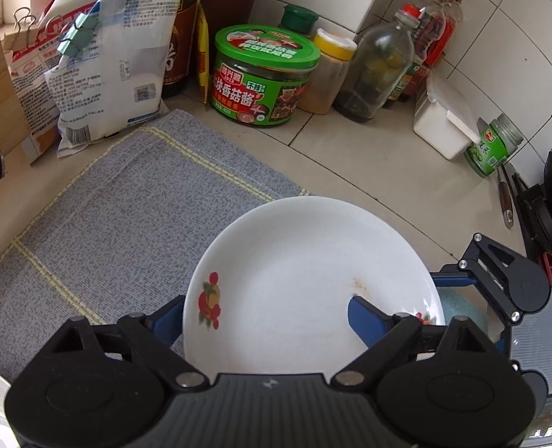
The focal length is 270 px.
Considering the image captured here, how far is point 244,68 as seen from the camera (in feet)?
0.682

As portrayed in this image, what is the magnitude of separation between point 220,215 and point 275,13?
0.274m

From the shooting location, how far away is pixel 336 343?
0.162 metres

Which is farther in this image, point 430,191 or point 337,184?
point 430,191

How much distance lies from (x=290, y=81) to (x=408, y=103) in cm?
36.3

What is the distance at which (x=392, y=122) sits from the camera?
37.6 centimetres

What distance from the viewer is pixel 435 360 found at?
0.060 metres

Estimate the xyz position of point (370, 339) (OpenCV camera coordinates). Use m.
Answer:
(0.045, 0.054, 0.115)

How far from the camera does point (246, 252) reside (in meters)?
0.156

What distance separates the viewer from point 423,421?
39 mm

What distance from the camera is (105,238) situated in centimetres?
16.0

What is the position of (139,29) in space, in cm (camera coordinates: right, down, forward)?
(-10.4, -15.3, 15.0)

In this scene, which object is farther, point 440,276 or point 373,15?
point 373,15

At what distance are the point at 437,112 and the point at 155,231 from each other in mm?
405

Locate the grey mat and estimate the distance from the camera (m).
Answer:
(119, 224), 0.169 m

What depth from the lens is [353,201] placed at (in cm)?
25.1

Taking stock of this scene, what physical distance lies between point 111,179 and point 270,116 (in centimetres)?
16.0

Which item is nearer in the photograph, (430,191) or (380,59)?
(380,59)

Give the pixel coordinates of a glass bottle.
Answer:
(374, 71)

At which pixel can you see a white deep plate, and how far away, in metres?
(308, 268), 0.179 metres
